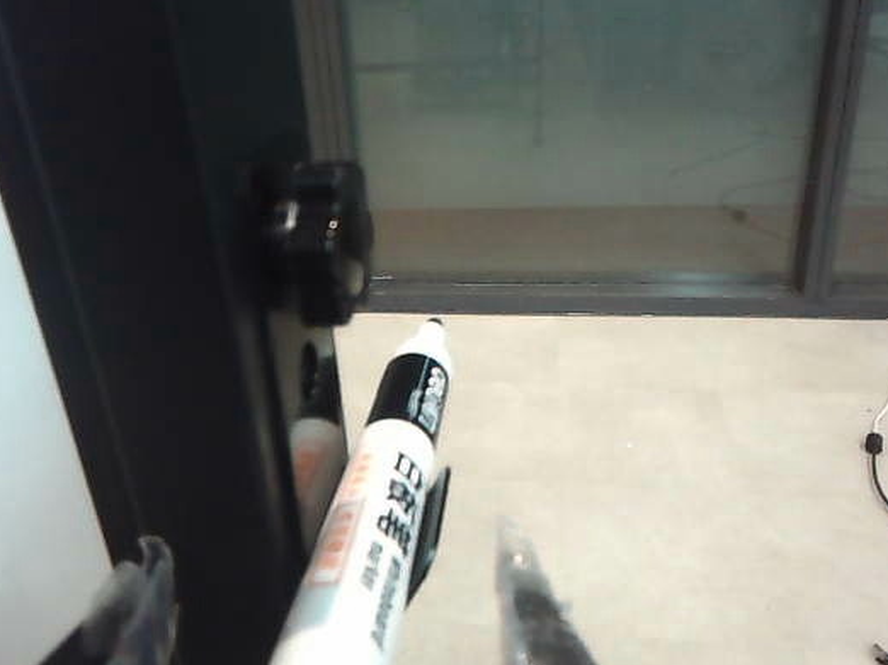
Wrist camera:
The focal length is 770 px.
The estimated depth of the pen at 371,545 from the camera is 11.3 centimetres.
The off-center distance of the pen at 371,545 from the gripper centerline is 0.4 centimetres right.
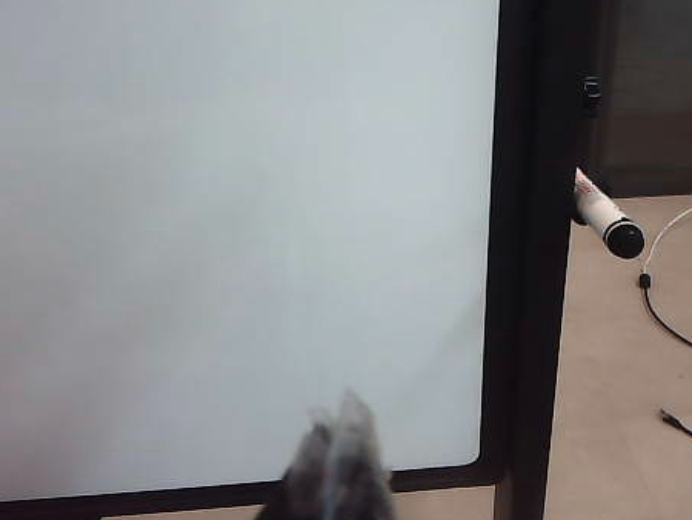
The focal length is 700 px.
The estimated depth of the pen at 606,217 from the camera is 29.7 centimetres.
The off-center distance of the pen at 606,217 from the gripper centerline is 9.2 centimetres right.
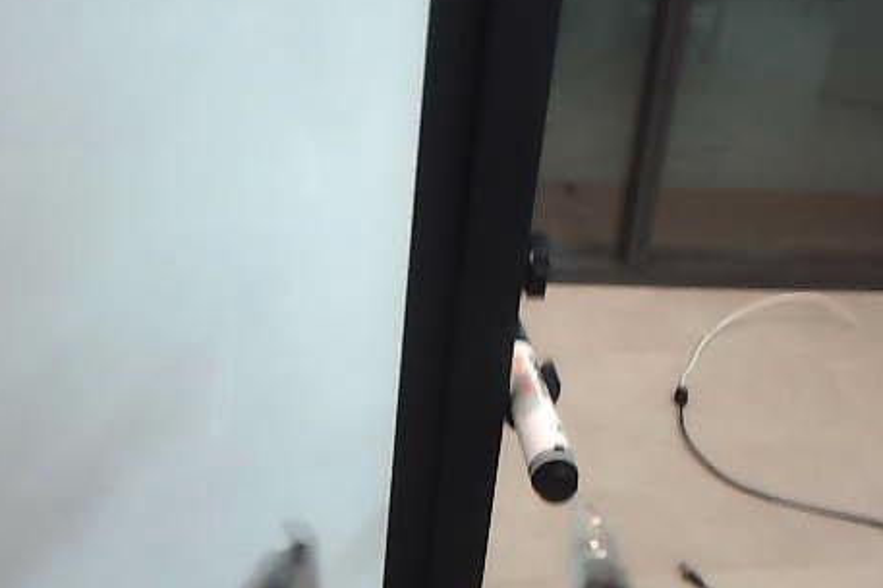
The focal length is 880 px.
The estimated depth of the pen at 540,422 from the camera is 28.7 centimetres.
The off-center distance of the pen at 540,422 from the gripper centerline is 1.0 centimetres right.
